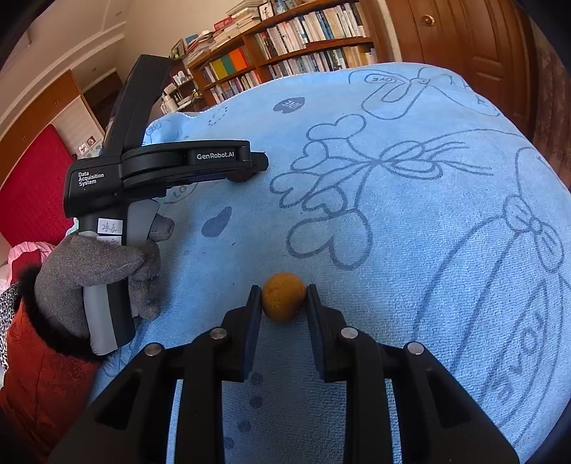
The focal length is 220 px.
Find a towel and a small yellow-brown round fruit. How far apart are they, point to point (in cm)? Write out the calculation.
Towel: pixel (410, 221), depth ~ 13.2 cm
Small yellow-brown round fruit: pixel (284, 302), depth ~ 11.1 cm
Difference in the image plane ~ 9.7 cm
Depth difference = 13.2 - 11.1 = 2.1 cm
Straight-line distance = sqrt(difference in the image plane**2 + depth difference**2) = sqrt(9.7**2 + 2.1**2) = 9.9 cm
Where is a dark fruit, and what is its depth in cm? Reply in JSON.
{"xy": [238, 177], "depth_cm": 22.6}
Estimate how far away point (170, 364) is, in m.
0.06
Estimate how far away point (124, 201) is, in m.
0.11
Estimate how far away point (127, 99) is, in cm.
9.0
